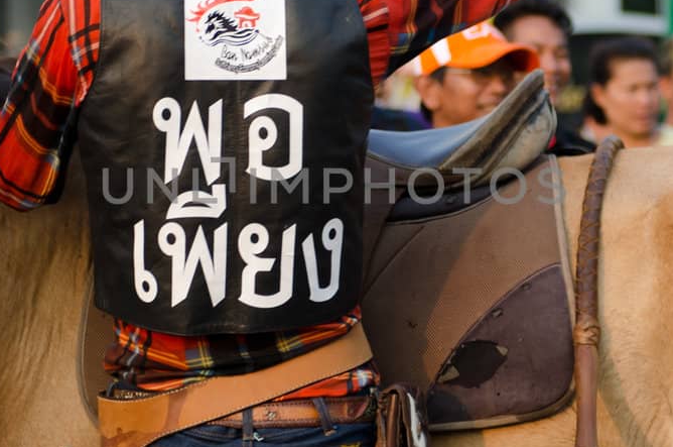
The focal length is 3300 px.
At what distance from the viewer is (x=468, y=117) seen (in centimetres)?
1097

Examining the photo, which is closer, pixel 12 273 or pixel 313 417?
pixel 313 417

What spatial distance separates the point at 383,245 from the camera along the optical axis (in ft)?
21.7

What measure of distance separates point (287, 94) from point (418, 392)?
967mm

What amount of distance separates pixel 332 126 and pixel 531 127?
4.37ft

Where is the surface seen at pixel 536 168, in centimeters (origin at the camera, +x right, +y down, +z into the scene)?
(41, -11, 677)

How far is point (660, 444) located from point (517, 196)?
605mm

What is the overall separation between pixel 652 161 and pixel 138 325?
149 centimetres

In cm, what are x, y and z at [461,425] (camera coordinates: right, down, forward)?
(24, 39, 635)

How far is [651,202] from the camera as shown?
6.49 metres

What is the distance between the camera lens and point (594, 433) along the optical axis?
6.19 m

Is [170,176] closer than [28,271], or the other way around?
[170,176]

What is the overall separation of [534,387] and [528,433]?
116 mm

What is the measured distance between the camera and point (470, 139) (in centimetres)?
671

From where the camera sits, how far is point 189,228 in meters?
5.50

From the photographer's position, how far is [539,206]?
21.6 ft

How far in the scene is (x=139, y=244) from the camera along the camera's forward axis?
560 centimetres

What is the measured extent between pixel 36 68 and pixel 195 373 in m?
0.59

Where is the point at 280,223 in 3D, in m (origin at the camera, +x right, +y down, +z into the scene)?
(-0.09, 0.00, 5.48)

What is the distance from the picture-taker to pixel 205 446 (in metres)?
5.61

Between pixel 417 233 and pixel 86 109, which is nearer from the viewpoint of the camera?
pixel 86 109
